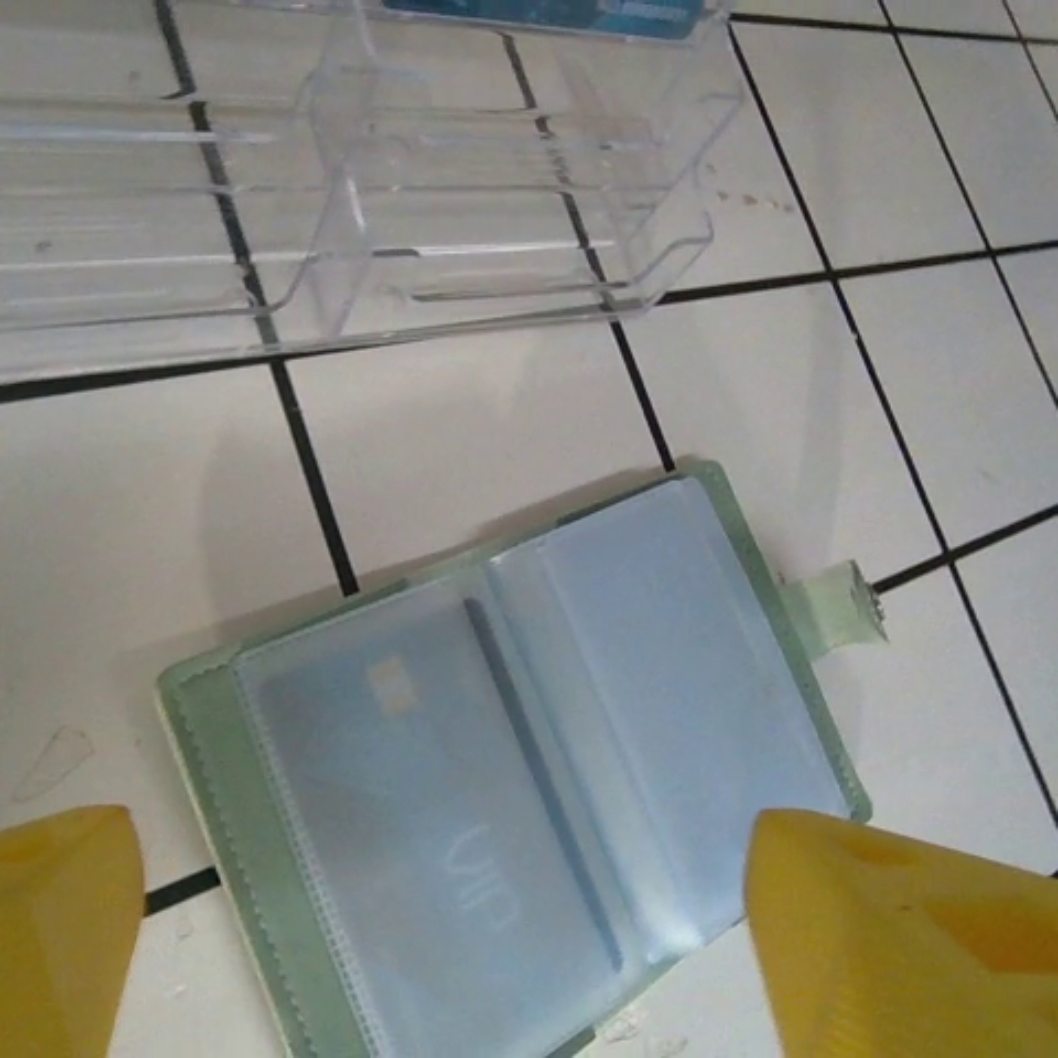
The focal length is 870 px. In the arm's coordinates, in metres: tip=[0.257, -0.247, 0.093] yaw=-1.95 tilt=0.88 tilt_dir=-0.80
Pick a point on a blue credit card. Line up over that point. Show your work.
Blue credit card: at (439, 849)
Where the gripper would land: (250, 836)
Error right in the picture ≈ 0.038 m
Error up in the picture ≈ -0.002 m
Picture right, in the arm's axes = (cos(yaw), sin(yaw)) = (cos(-1.95), sin(-1.95)) = (-0.370, -0.929)
Picture up, in the arm's axes = (-sin(yaw), cos(yaw)) = (0.929, -0.370)
Move = error right * picture right + error up * picture up = 0.038 * (-0.370, -0.929) + (-0.002) * (0.929, -0.370) = (-0.016, -0.035) m
Target = tip + move = (0.257, -0.247) + (-0.016, -0.035) = (0.241, -0.282) m
Distance to move = sqrt((-0.016)^2 + (-0.035)^2) = 0.038 m
Lined up before moving (within 0.02 m)? 0.038 >= 0.02, so no
